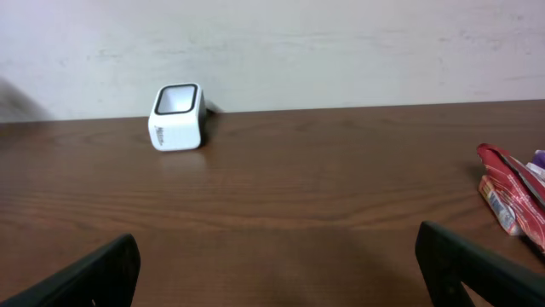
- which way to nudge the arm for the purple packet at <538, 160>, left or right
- Right.
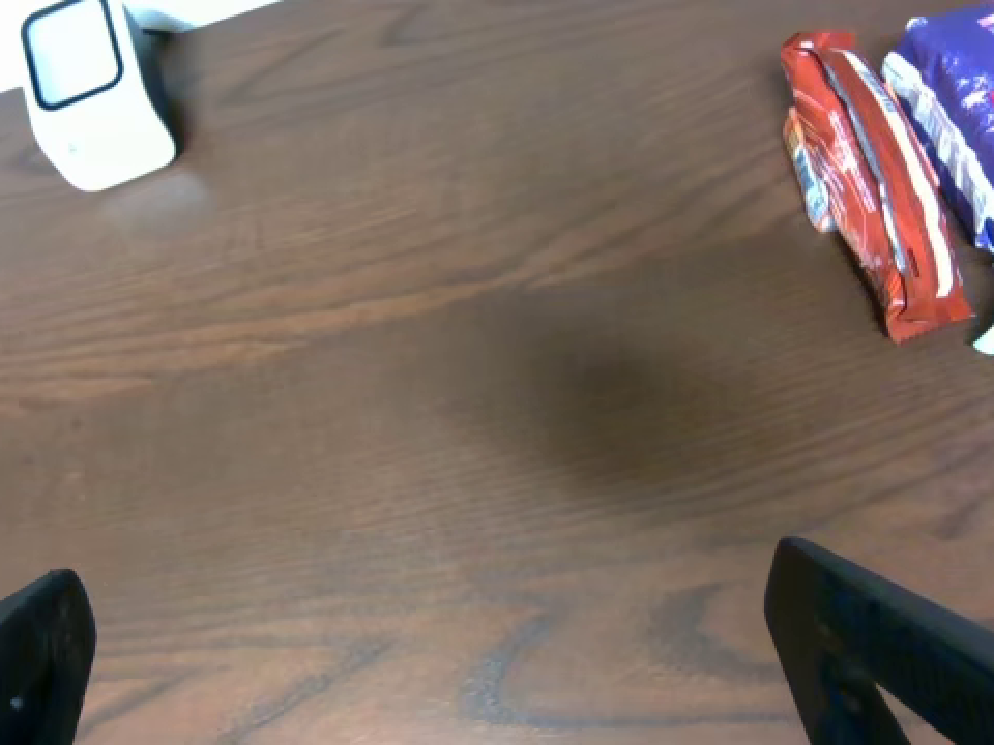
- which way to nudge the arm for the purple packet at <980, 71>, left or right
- Right.
